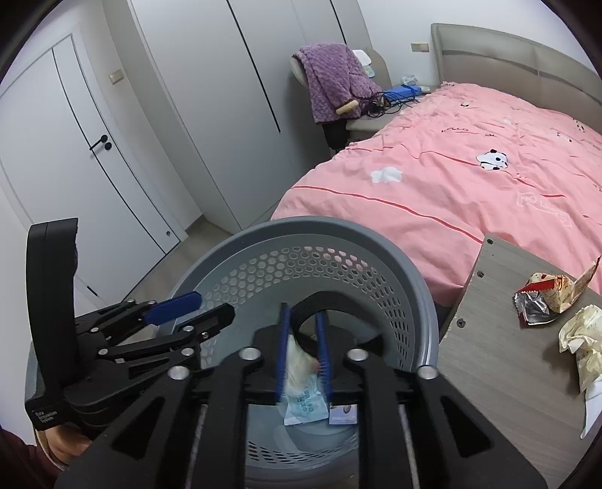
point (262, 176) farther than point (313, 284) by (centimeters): 99.2
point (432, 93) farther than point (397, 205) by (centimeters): 80.7
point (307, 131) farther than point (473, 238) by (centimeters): 109.0
